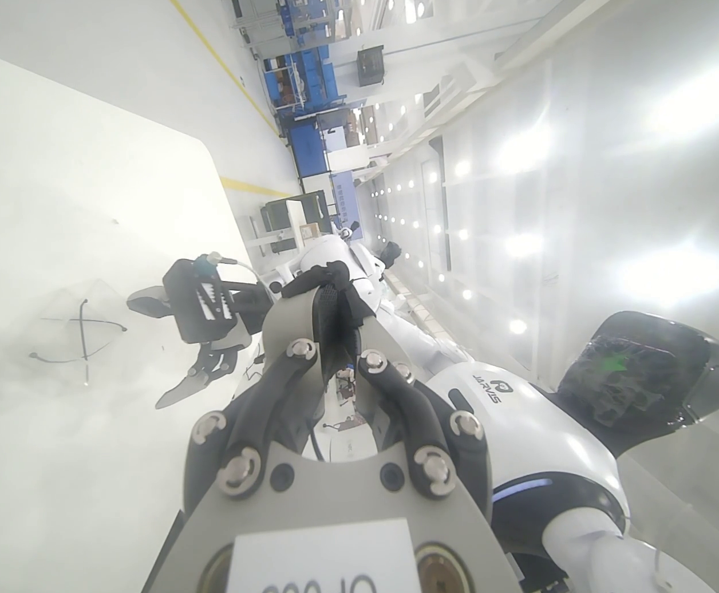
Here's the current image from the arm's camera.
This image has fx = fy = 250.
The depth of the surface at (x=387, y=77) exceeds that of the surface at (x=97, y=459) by 437.3 centimeters.
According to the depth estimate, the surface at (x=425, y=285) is 700.9 centimeters from the camera.
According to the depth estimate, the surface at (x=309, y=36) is 416.7 centimeters from the camera.
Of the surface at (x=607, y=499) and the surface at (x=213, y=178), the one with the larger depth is the surface at (x=213, y=178).
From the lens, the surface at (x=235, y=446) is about 6.4 centimeters away.
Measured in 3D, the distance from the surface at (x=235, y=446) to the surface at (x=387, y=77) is 610.9 centimeters.
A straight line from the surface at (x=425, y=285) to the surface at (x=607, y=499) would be 680.3 centimeters long.
